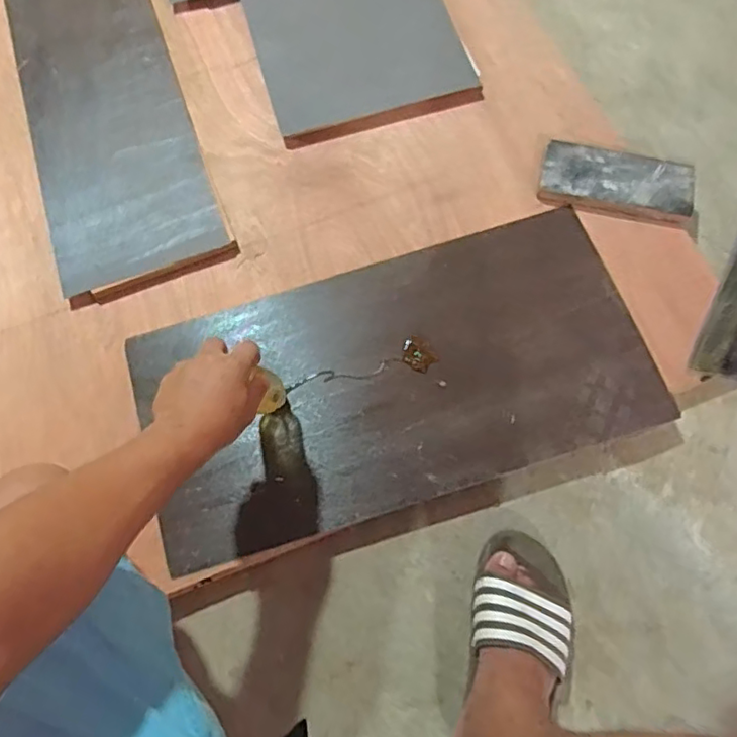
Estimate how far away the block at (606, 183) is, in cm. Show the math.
Edges: (540, 167), (694, 197)
Real size ~ 21.8 cm
Apparent size = sqrt((694 - 540)**2 + (197 - 167)**2) = 157 px
Focal length ~ 590 px
Distance = focal length * real size / apparent size = 590 * 21.8 / 157 = 81.9 cm
